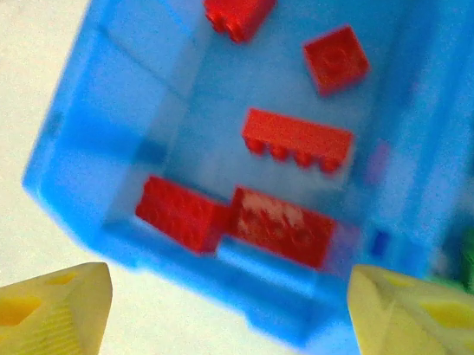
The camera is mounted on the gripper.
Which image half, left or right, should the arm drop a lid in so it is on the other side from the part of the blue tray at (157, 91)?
Right
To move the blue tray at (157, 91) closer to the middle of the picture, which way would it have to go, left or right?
Right
